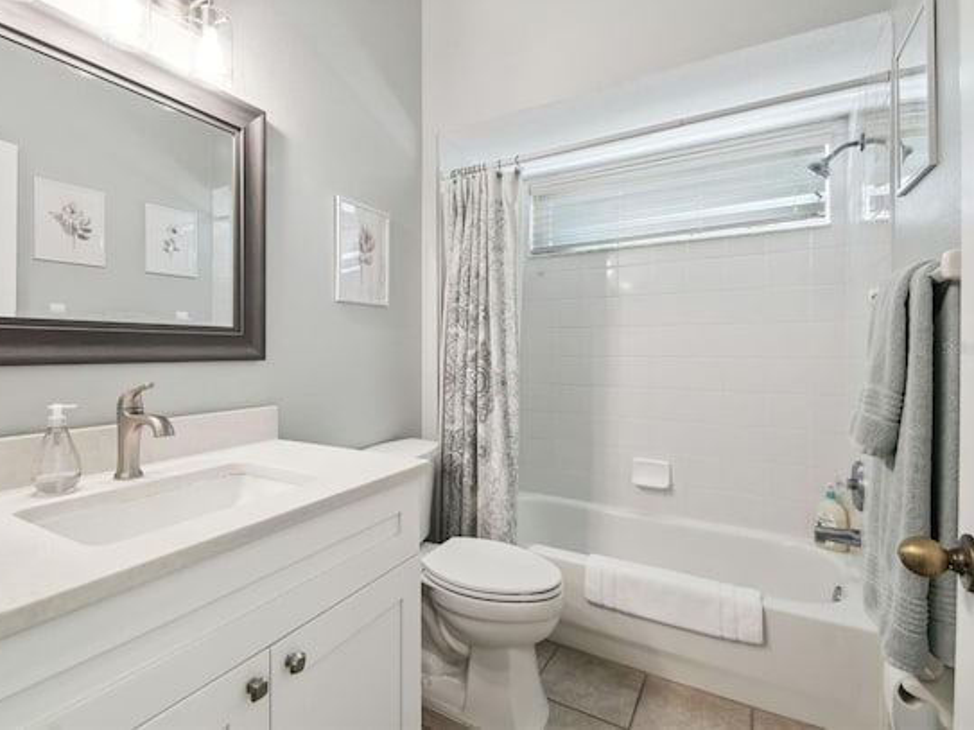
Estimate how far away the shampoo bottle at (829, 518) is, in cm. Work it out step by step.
Edges: (832, 485), (832, 550)
Physical span ≈ 25.7 cm
Span in pixels = 550 - 485 = 65 px
Focal length ≈ 490 px
Distance = focal length * physical span / span in pixels = 490 * 25.7 / 65 = 193.7 cm
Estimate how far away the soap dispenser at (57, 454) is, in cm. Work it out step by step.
Edges: (68, 403), (54, 495)
Physical span ≈ 17.7 cm
Span in pixels = sqrt((68 - 54)^2 + (495 - 403)^2) = 93 px
Distance = focal length * physical span / span in pixels = 490 * 17.7 / 93 = 93.3 cm
